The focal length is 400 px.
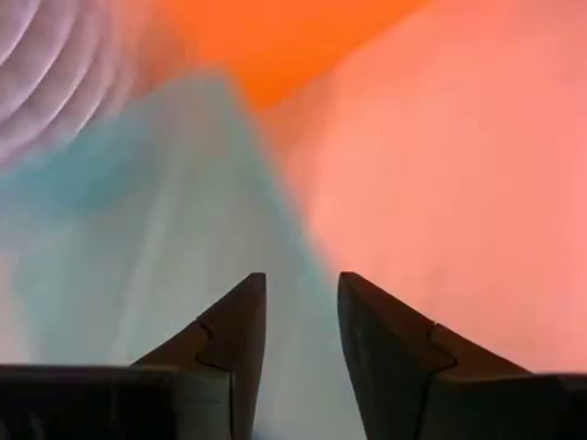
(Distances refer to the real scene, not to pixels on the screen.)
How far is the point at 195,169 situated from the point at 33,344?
140 mm

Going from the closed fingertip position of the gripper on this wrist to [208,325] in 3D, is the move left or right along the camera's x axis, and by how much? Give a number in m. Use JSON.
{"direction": "left", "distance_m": 0.018}

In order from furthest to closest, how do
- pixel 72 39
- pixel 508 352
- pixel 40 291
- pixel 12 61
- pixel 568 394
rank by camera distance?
1. pixel 40 291
2. pixel 508 352
3. pixel 72 39
4. pixel 12 61
5. pixel 568 394

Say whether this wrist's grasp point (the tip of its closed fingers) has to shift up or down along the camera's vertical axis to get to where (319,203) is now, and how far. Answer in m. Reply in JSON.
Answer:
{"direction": "up", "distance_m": 0.030}

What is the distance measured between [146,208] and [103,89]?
2.85 inches

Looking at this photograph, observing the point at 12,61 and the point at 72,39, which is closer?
the point at 12,61

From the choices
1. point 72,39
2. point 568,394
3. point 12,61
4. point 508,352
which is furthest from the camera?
point 508,352

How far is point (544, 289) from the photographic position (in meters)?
0.21

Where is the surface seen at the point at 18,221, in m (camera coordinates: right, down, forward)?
(-0.160, 0.001, 0.218)

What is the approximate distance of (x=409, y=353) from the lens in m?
0.07

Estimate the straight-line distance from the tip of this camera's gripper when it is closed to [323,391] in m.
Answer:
0.12

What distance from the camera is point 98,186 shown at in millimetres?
228

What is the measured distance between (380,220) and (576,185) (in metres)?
0.11

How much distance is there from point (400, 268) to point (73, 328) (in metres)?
0.19

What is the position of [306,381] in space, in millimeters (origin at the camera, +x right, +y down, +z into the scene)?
(6, 85, 206)

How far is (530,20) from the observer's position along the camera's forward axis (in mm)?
250

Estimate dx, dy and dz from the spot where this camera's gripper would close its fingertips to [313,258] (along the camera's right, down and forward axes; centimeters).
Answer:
(0.8, 0.1, 11.0)

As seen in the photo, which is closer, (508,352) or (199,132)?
(508,352)

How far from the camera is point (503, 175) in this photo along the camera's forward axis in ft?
0.74

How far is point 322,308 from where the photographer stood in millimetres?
214

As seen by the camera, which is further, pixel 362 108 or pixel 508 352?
pixel 362 108

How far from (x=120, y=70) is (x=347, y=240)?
15.3cm

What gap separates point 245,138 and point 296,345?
124mm

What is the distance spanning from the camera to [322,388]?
8.08 inches

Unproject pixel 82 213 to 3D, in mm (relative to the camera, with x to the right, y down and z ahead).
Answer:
(-128, -4, 231)

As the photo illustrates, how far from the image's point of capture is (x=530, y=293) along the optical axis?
0.692 ft

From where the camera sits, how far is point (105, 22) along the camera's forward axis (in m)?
0.19
